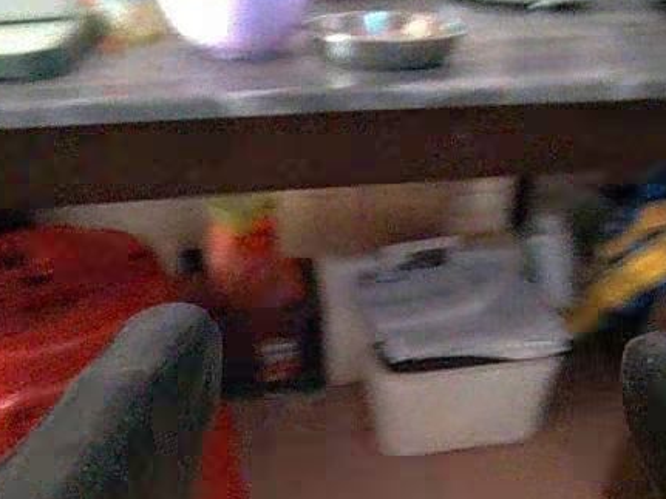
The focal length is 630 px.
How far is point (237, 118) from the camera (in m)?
0.504
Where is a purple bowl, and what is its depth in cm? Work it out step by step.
Position in the image: (246, 14)
Edges: (164, 15), (305, 15)
Apparent size = 305 - 164 = 141 px
Actual size ≈ 12.7 cm
Depth = focal length · actual size / apparent size = 630 · 12.7 / 141 = 56.7 cm
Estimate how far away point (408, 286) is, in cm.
108.4
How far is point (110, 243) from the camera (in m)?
0.852
